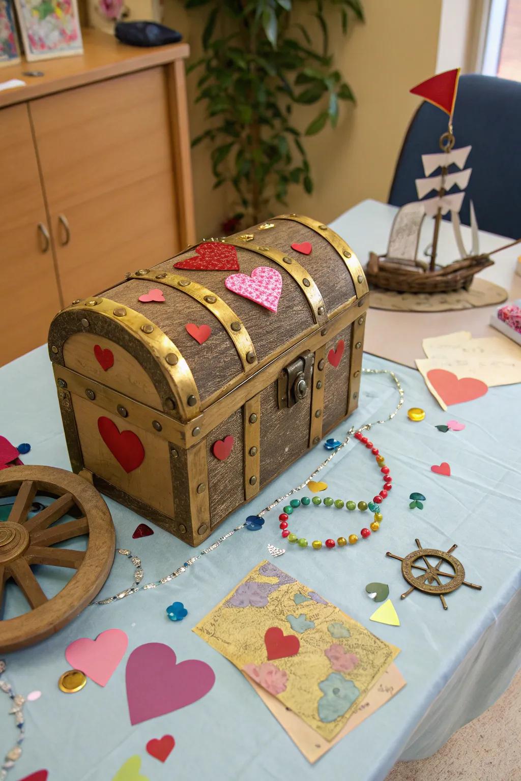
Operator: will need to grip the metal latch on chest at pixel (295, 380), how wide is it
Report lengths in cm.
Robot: 4 centimetres.
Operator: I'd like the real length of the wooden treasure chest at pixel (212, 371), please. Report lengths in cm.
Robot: 40 centimetres.
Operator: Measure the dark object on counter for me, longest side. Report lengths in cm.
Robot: 14 centimetres.
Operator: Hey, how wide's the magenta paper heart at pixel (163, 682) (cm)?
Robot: 9 centimetres.
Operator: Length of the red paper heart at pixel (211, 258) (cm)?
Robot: 8 centimetres.
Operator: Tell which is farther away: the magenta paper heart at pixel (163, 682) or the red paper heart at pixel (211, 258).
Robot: The red paper heart.
